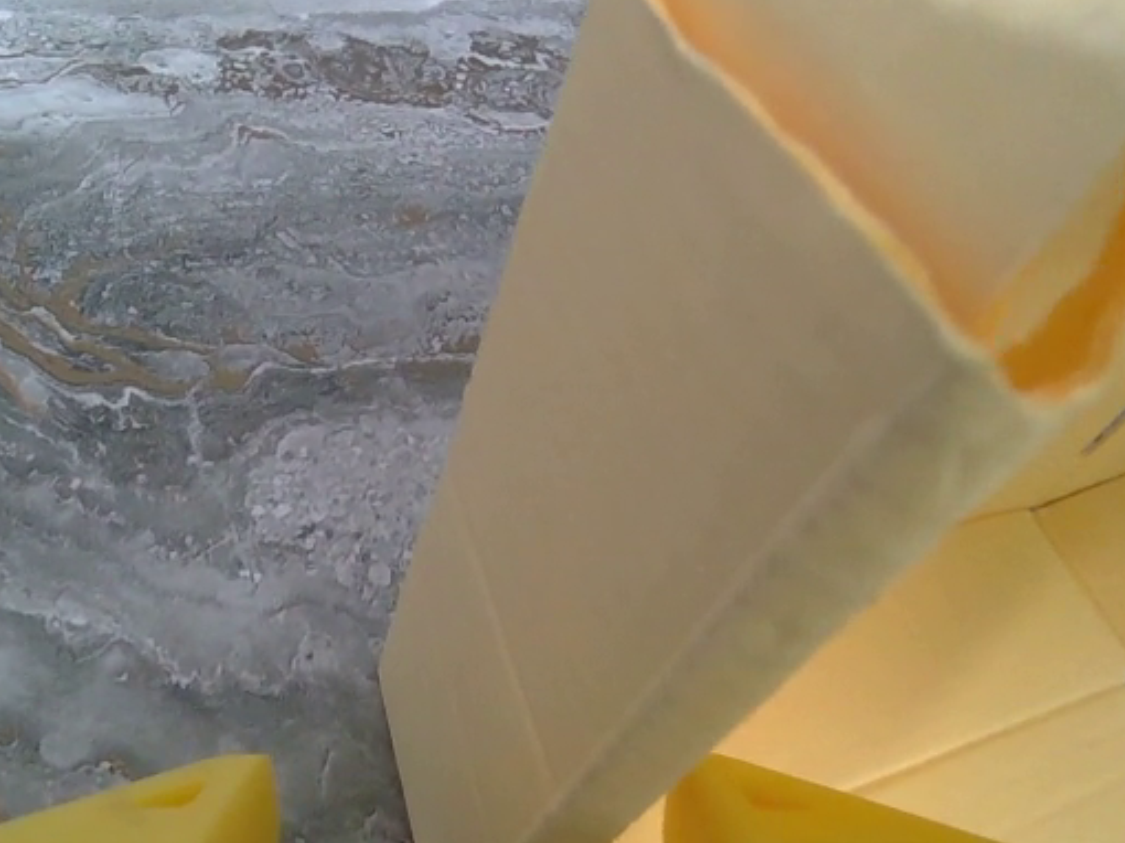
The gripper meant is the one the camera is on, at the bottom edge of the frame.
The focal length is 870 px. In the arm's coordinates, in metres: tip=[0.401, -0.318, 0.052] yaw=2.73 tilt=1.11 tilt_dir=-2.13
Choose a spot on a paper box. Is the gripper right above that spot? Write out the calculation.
Paper box: pixel (691, 455)
Where the gripper would land: (470, 803)
Offset right in the picture: about -0.002 m
Offset up in the picture: about 0.005 m
Picture right, in the arm's axes = (cos(yaw), sin(yaw)) = (cos(2.73), sin(2.73)) = (-0.916, 0.400)
Picture up, in the arm's axes = (-sin(yaw), cos(yaw)) = (-0.400, -0.916)
Move = offset right * picture right + offset up * picture up = -0.002 * (-0.916, 0.400) + 0.005 * (-0.400, -0.916) = (0.000, -0.005) m
Goal = tip + move = (0.401, -0.318) + (0.000, -0.005) = (0.401, -0.323) m
Length of the move = sqrt(0.000^2 + (-0.005)^2) = 0.005 m
Lined up (within 0.02 m)? 0.005 < 0.02, so yes
